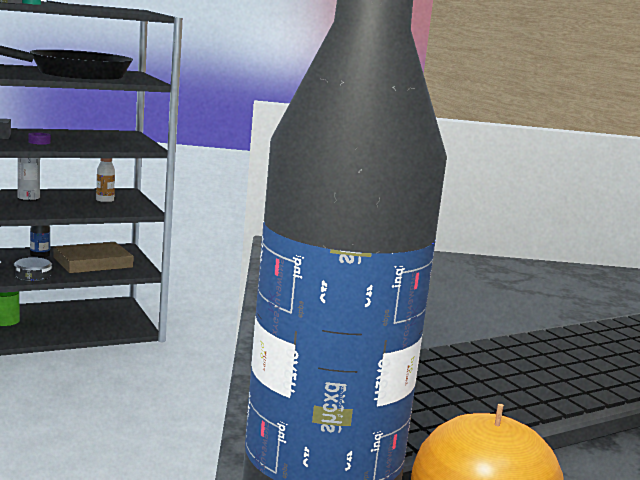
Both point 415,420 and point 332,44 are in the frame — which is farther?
point 415,420

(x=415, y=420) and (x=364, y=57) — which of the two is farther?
(x=415, y=420)

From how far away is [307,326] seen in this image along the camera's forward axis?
35.5 cm

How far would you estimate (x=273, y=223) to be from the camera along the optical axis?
360mm

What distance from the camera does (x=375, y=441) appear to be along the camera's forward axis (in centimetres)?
37.2

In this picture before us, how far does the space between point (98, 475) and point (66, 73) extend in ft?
3.034

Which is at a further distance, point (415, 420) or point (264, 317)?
point (415, 420)

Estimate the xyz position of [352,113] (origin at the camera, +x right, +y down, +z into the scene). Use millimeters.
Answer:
(13, -49, 336)

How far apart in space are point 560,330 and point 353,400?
1.137 feet

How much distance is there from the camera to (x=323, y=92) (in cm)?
34.2

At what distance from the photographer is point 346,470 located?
371 millimetres

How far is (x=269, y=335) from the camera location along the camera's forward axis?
36.9 centimetres

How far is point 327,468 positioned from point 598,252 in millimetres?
621

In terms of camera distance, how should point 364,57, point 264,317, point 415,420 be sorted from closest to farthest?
point 364,57 < point 264,317 < point 415,420

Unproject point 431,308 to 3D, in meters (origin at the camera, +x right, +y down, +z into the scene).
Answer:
(0.095, 0.058, 0.733)

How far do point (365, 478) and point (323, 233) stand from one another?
0.371 ft

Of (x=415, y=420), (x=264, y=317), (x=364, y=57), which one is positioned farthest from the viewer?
(x=415, y=420)

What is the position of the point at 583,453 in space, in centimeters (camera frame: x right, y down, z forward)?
(15.7, 12.7, 51.4)

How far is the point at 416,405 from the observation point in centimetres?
51.5

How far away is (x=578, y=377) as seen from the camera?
58.1 centimetres

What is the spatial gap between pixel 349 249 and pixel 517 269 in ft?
1.836

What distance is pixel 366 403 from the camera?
36.4 cm

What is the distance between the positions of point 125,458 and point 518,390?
1249 mm
